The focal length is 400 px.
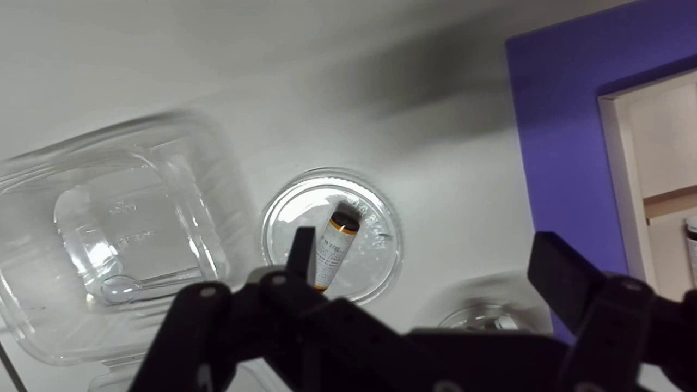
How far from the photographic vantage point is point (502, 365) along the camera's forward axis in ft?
0.28

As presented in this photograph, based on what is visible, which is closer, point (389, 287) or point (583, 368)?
point (583, 368)

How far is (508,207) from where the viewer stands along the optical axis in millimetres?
306

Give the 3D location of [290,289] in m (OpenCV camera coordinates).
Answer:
(-0.017, 0.026, 0.111)

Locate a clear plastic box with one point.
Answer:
(135, 190)

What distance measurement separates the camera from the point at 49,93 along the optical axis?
323mm

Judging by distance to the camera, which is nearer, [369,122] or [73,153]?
[369,122]

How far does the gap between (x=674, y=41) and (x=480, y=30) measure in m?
0.12

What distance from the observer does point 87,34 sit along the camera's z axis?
30.8 cm

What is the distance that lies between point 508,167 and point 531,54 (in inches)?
3.16

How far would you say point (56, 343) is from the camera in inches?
15.30

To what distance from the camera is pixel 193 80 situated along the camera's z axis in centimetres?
30.7

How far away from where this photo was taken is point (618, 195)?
28.8 cm

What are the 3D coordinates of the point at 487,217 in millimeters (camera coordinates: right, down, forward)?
(106, 15, 309)

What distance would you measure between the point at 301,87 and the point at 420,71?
3.49 inches

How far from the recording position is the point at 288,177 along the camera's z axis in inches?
12.57

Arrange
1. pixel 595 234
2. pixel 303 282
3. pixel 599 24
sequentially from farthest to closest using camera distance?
pixel 595 234
pixel 599 24
pixel 303 282

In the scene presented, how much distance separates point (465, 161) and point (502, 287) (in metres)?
0.11
